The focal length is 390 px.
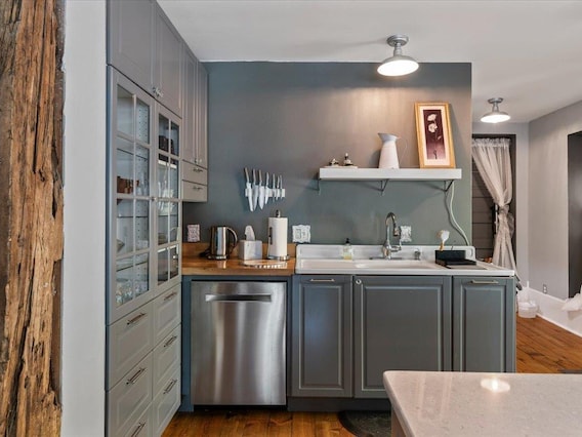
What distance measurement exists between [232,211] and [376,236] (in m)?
1.12

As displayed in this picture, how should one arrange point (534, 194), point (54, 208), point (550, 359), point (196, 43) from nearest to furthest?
point (54, 208) → point (196, 43) → point (550, 359) → point (534, 194)

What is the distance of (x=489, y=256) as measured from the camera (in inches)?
189

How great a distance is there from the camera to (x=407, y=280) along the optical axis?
2.33 meters

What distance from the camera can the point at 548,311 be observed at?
4340 millimetres

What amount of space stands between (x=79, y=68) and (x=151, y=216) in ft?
2.59

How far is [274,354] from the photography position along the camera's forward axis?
93.8 inches

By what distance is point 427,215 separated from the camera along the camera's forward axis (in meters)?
2.92

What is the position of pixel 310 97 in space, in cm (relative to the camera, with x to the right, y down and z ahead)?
(15, -92, 294)

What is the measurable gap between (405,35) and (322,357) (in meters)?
2.08

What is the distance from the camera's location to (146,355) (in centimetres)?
189

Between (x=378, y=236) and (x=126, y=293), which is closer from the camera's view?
(x=126, y=293)

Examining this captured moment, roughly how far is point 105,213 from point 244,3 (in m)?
1.37

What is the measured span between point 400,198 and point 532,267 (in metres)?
2.81

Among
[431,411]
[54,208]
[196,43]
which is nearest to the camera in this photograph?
[431,411]

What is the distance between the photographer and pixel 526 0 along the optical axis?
202cm

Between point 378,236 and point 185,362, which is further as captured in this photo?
point 378,236

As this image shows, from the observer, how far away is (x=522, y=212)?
4675mm

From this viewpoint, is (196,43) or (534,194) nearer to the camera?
(196,43)

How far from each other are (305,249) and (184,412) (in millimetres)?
1339

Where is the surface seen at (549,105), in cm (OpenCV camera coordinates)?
(269, -118, 393)

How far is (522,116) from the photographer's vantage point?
14.3 ft

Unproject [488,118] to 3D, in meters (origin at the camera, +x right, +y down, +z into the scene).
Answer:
(1.94, -0.98, 3.74)
